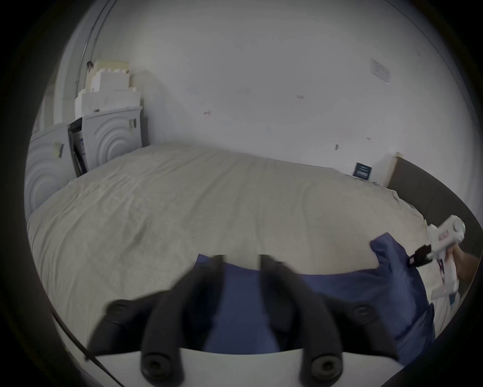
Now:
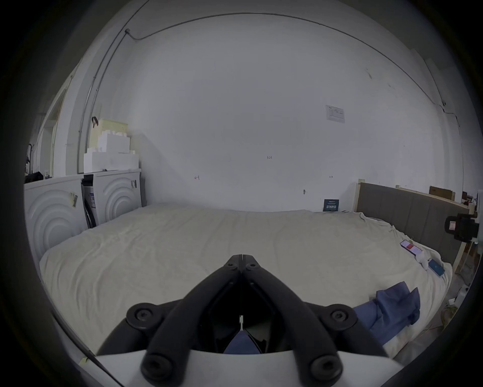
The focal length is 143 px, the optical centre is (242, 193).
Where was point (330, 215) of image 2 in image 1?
[362, 184]
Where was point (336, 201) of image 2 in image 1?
[369, 169]
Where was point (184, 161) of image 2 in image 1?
[193, 94]
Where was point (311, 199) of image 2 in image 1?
[342, 159]
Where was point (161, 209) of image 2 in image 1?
[161, 149]
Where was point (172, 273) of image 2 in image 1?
[142, 239]
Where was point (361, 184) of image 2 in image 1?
[398, 159]
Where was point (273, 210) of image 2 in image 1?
[297, 161]
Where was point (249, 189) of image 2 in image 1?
[271, 131]
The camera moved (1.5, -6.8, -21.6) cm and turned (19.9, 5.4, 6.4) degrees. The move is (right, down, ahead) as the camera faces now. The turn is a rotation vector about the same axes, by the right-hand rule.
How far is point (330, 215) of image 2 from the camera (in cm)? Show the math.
Match in image 1: (362, 184)
Lens distortion: too large to triangulate
Depth by eye: about 103.5 cm
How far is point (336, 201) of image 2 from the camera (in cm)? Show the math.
Match in image 1: (369, 169)
Lens distortion: too large to triangulate
Depth by eye: about 120.1 cm
